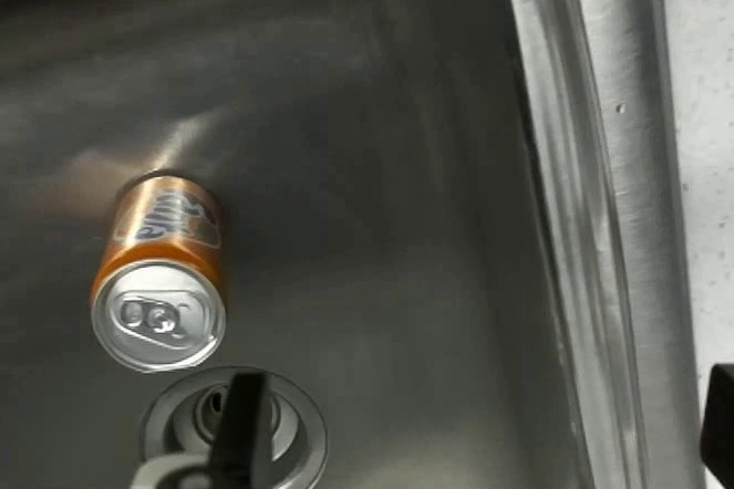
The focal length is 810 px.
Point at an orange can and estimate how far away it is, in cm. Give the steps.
Position in the image: (157, 301)
Edges: (97, 276), (222, 270)
Size in pixels = sqrt((222 - 97)^2 + (276 - 270)^2) = 125 px
Physical size ≈ 5.1 cm
Depth = focal length * physical size / size in pixels = 810 * 5.1 / 125 = 33.0 cm
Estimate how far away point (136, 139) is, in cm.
40.4
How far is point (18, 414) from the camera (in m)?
0.467
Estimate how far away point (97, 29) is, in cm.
37.8
